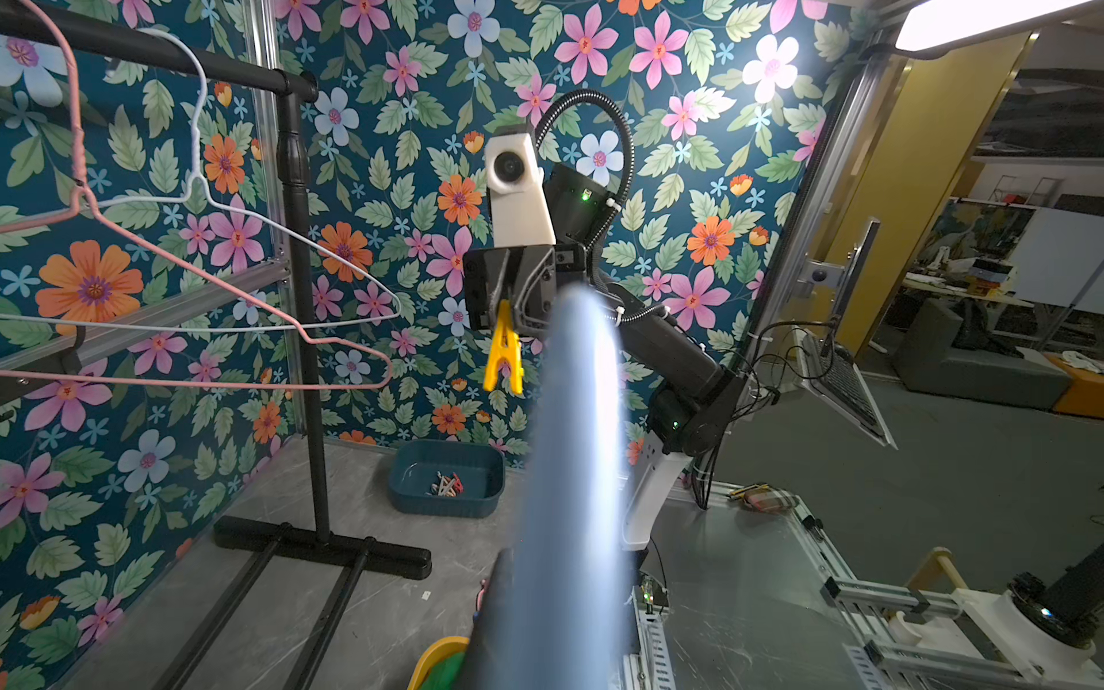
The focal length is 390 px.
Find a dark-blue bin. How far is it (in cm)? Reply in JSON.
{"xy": [423, 458], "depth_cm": 94.5}
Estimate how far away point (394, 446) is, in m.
1.080
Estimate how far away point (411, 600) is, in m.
0.674
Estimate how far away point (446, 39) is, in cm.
69.5
